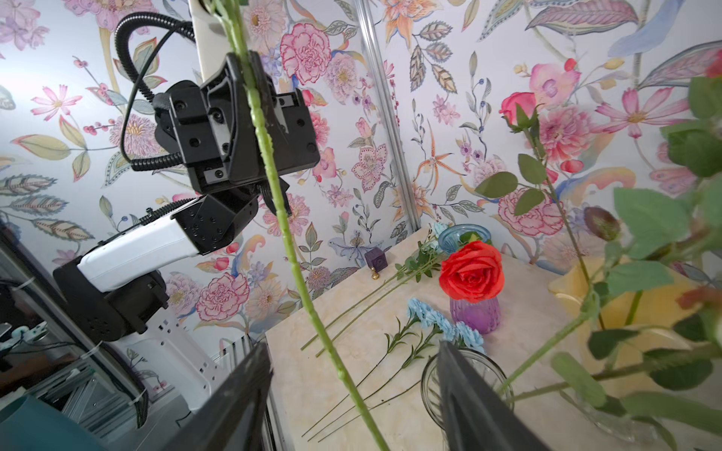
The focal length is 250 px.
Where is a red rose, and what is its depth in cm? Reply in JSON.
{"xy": [472, 276], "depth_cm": 31.1}
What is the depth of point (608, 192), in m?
0.485
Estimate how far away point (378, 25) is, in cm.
80.8
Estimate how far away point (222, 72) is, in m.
0.141
